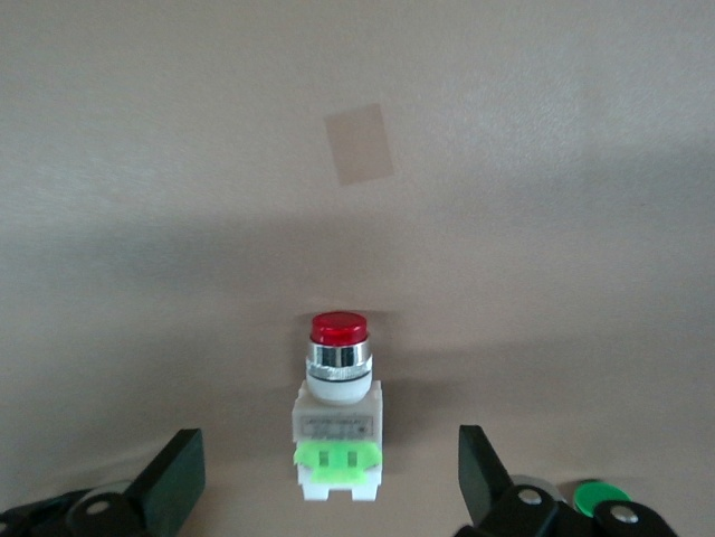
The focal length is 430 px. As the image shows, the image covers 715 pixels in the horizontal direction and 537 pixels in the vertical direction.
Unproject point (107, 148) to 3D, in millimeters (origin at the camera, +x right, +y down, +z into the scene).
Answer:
(-105, -52, 178)

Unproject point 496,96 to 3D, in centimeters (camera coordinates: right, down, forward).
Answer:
(5.4, -7.0, 17.2)

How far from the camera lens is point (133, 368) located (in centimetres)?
19.6

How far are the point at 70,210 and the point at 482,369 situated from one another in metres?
0.192

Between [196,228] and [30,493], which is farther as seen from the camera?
[30,493]

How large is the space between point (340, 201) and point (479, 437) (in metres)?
0.104

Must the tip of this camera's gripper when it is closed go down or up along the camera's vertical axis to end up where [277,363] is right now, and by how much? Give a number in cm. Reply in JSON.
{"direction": "up", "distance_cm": 2.2}

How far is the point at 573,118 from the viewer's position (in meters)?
0.173

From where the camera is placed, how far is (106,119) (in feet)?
0.576

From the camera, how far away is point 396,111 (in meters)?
0.173

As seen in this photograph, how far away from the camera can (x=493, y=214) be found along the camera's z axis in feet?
0.593

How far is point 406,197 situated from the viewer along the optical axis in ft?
0.590

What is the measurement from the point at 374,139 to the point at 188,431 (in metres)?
0.128

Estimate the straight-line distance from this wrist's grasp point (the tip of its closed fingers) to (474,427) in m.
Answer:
0.053

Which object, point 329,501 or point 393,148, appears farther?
point 329,501

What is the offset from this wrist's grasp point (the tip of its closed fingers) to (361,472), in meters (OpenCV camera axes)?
(0.010, 0.020, 0.015)

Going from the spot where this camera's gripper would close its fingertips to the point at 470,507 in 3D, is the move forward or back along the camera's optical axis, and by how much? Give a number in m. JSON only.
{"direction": "back", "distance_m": 0.032}

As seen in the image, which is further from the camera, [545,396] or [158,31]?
[545,396]

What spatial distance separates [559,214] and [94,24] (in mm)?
202

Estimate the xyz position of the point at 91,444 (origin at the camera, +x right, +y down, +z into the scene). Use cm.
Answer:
(-12.8, 8.1, 20.4)

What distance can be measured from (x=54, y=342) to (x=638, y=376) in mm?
265

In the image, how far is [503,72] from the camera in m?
0.170

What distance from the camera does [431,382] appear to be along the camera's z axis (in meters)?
0.196

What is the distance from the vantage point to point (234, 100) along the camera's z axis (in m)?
0.173

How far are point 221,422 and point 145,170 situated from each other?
11.7 centimetres
